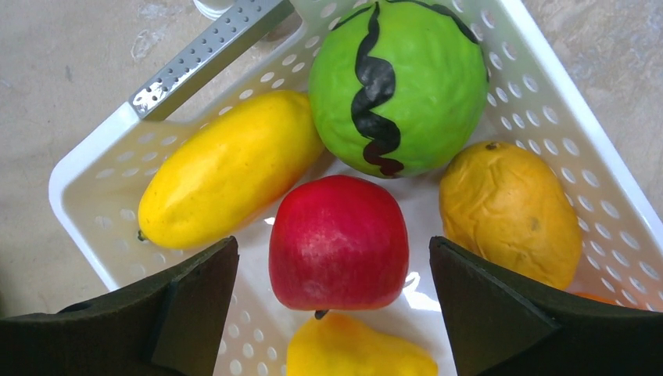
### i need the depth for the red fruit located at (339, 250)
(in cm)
14 centimetres from the camera.

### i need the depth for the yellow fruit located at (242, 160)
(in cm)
16 centimetres from the camera.

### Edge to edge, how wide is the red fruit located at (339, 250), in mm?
That'd be about 64 millimetres.

